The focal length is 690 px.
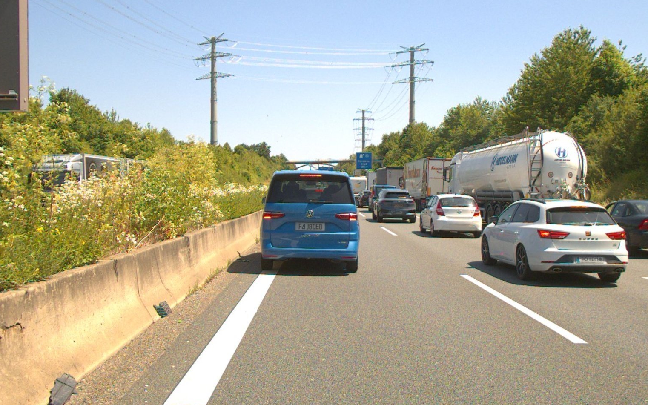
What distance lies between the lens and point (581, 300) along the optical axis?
395 inches

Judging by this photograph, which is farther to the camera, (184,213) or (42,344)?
(184,213)

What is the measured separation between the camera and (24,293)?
4848 millimetres

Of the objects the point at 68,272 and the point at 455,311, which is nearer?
the point at 68,272

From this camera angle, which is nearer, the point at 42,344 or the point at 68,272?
the point at 42,344

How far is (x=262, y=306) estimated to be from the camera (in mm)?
9151

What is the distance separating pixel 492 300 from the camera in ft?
32.8

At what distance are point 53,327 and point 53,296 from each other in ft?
0.77

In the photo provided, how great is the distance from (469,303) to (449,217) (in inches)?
578

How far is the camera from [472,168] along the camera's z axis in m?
33.3

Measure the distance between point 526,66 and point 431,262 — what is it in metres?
57.6

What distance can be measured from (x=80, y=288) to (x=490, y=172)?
2593cm

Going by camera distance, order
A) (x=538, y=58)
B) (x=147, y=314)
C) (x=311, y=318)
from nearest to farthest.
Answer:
(x=147, y=314)
(x=311, y=318)
(x=538, y=58)

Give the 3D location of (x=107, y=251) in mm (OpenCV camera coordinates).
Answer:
(-2148, 459, 6811)

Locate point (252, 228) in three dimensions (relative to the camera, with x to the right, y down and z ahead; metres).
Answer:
(-2.09, 0.71, 19.99)

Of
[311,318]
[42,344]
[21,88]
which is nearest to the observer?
[42,344]

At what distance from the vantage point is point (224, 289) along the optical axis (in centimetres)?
1056

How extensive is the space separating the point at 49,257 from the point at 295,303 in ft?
14.7

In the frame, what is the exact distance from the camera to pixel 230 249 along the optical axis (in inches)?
587

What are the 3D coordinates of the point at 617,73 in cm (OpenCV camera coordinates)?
(2493, -1048, 5822)

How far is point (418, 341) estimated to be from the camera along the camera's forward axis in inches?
280

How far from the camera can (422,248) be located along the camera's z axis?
62.9 feet

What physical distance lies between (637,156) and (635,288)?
3842 cm
